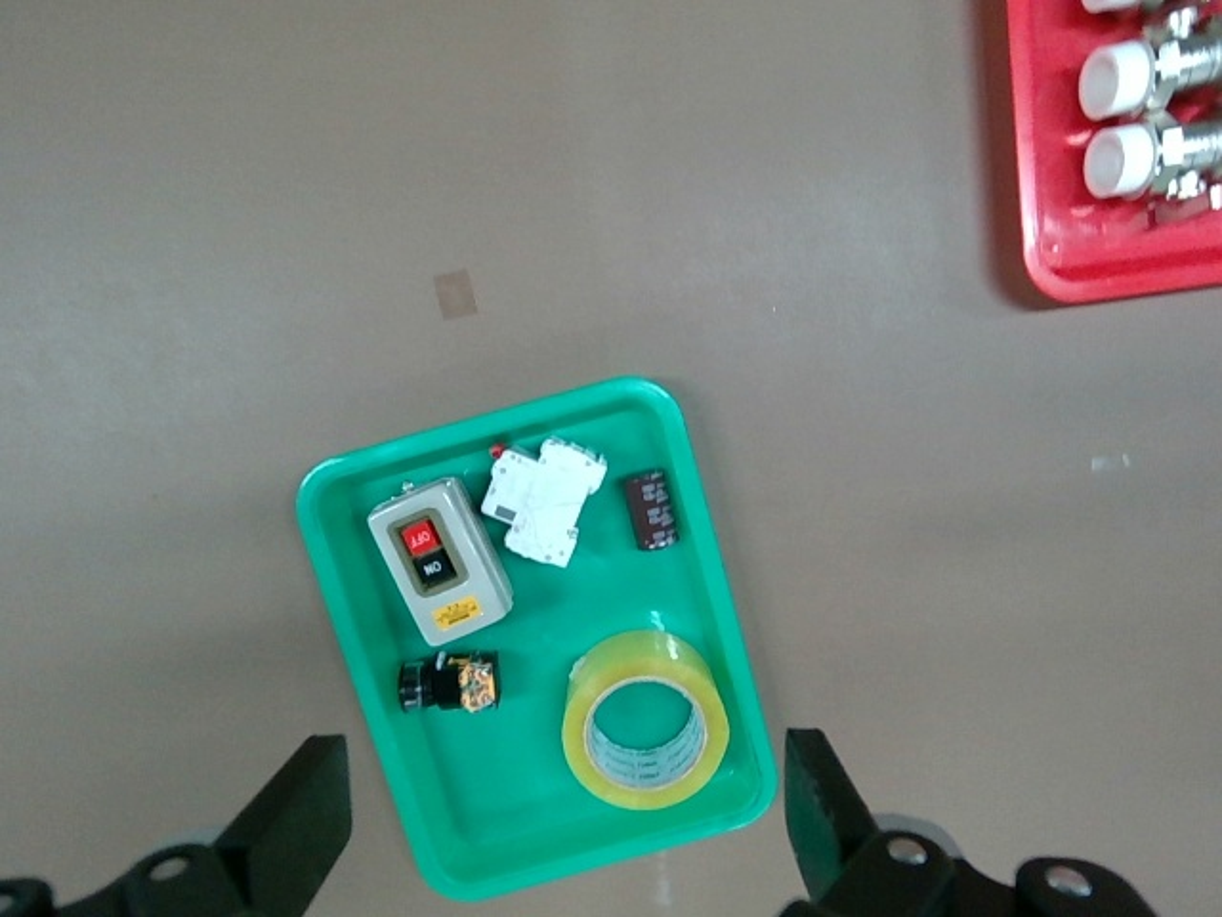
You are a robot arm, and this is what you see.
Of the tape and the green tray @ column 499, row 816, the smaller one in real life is the tape.
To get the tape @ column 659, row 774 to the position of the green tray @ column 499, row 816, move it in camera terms 5 in to the left, 2 in down and 1 in forward.
